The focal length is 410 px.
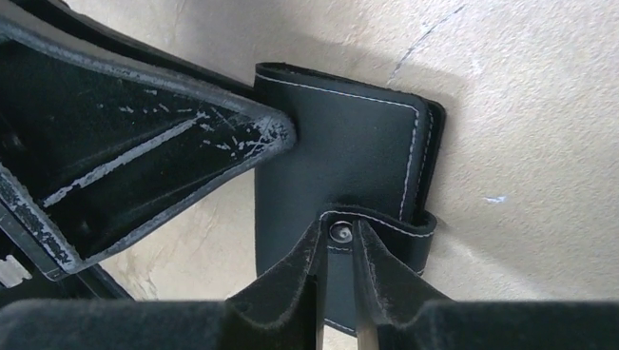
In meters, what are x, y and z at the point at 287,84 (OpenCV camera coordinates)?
(-0.008, -0.033, 0.152)

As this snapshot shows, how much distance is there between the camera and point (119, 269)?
0.34 meters

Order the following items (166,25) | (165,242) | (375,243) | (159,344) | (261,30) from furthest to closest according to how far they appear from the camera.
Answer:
(165,242)
(166,25)
(261,30)
(375,243)
(159,344)

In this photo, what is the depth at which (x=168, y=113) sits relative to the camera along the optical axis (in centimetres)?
13.2

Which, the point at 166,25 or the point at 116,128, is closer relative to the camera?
the point at 116,128

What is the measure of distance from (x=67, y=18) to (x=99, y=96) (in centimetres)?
4.2

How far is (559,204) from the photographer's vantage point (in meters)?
0.12

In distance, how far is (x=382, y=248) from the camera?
11.0cm

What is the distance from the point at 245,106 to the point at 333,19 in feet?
0.15

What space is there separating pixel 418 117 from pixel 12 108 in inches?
4.48

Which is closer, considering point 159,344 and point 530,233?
point 159,344

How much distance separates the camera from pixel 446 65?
0.13 m

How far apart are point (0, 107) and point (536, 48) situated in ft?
0.48

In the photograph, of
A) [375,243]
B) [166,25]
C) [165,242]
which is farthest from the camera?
[165,242]

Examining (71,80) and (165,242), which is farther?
(165,242)

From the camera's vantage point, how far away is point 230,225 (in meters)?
0.23

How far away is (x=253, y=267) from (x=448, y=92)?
5.75 inches

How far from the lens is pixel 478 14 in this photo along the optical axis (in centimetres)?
12.2

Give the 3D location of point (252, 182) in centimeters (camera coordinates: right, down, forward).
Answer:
(-2.8, 0.4, 20.9)

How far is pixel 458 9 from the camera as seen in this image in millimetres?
125

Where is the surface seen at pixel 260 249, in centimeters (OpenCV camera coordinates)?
(-2.2, 3.4, 18.8)

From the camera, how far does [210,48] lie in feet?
0.64
